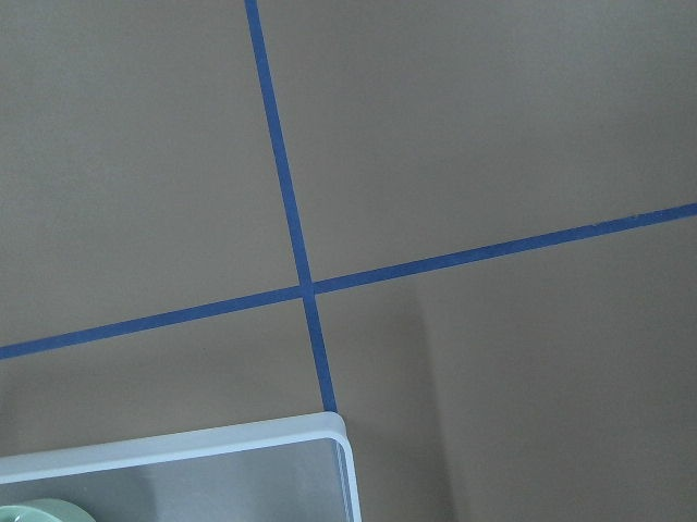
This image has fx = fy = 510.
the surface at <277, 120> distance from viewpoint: 416 mm.
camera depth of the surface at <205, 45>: 422 mm.
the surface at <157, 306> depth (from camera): 407 mm.
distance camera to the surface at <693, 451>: 386 mm.
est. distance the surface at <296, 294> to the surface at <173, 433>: 146 mm.
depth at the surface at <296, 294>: 404 mm.
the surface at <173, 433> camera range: 399 mm.
